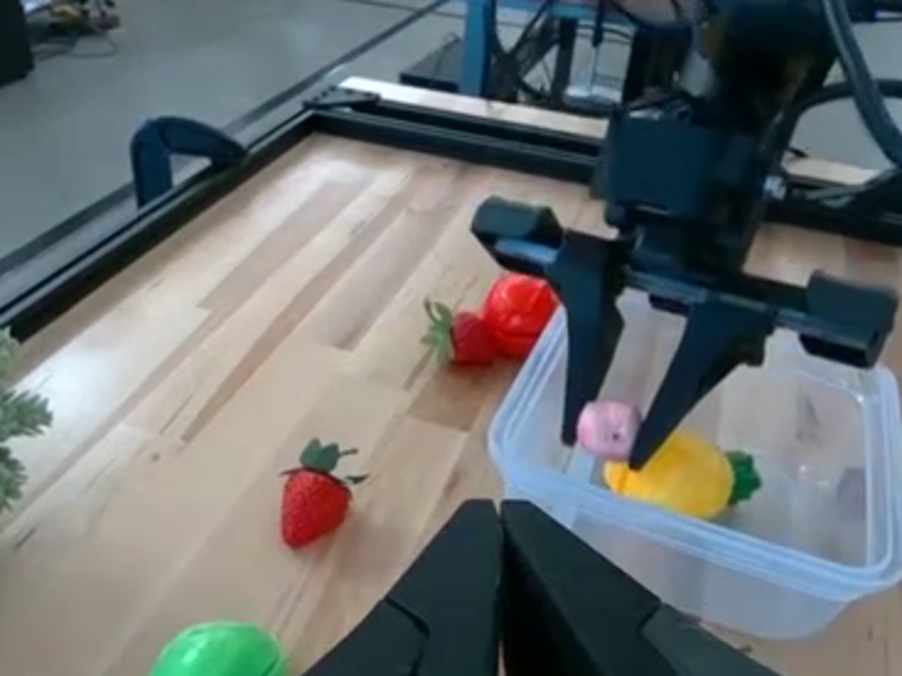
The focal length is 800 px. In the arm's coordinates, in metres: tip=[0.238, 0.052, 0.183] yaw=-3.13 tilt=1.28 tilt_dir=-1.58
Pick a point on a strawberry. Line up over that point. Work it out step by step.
Strawberry: at (315, 505)
Where the gripper would land: below the picture
Offset right in the picture ≈ -0.056 m
Offset up in the picture ≈ 0.189 m
Picture right, in the arm's axes = (cos(yaw), sin(yaw)) = (cos(-3.13), sin(-3.13)) = (-1.000, -0.012)
Picture up, in the arm's axes = (-sin(yaw), cos(yaw)) = (0.012, -1.000)
Move = offset right · picture right + offset up · picture up = -0.056 · (-1.000, -0.012) + 0.189 · (0.012, -1.000) = (0.058, -0.188) m
Goal = tip + move = (0.238, 0.052) + (0.058, -0.188) = (0.296, -0.136) m
Length of the move = √(0.058² + (-0.188)²) = 0.197 m
Lined up already (within 0.02 m)? 0.197 ≥ 0.02, so no
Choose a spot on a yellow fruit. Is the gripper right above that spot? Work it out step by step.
Yellow fruit: at (691, 480)
Where the gripper would land: below the picture
Offset right in the picture ≈ 0.114 m
Offset up in the picture ≈ 0.193 m
Picture right, in the arm's axes = (cos(yaw), sin(yaw)) = (cos(-3.13), sin(-3.13)) = (-1.000, -0.012)
Picture up, in the arm's axes = (-sin(yaw), cos(yaw)) = (0.012, -1.000)
Move = offset right · picture right + offset up · picture up = 0.114 · (-1.000, -0.012) + 0.193 · (0.012, -1.000) = (-0.112, -0.194) m
Goal = tip + move = (0.238, 0.052) + (-0.112, -0.194) = (0.126, -0.142) m
Length of the move = √((-0.112)² + (-0.194)²) = 0.224 m
Lined up (within 0.02 m)? 0.224 ≥ 0.02, so no
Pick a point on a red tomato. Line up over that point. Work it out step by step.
Red tomato: at (517, 310)
Where the gripper would land: below the picture
Offset right in the picture ≈ 0.047 m
Offset up in the picture ≈ 0.344 m
Picture right, in the arm's axes = (cos(yaw), sin(yaw)) = (cos(-3.13), sin(-3.13)) = (-1.000, -0.012)
Picture up, in the arm's axes = (-sin(yaw), cos(yaw)) = (0.012, -1.000)
Move = offset right · picture right + offset up · picture up = 0.047 · (-1.000, -0.012) + 0.344 · (0.012, -1.000) = (-0.043, -0.345) m
Goal = tip + move = (0.238, 0.052) + (-0.043, -0.345) = (0.195, -0.293) m
Length of the move = √((-0.043)² + (-0.345)²) = 0.348 m
Lined up already (within 0.02 m)? 0.348 ≥ 0.02, so no
